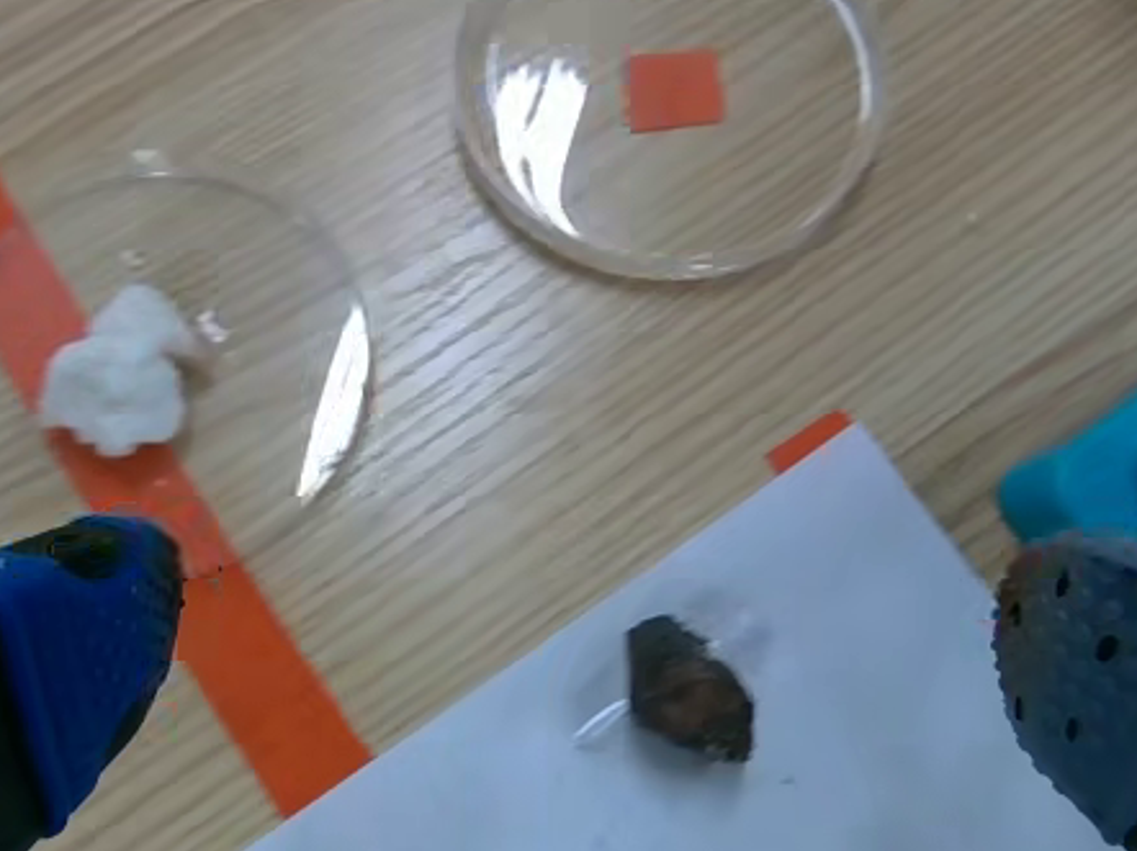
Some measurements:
Nearer to camera: the petri dish, or the dark stone?
dark stone
How broad is the dark stone? (in centimetres)
2.0
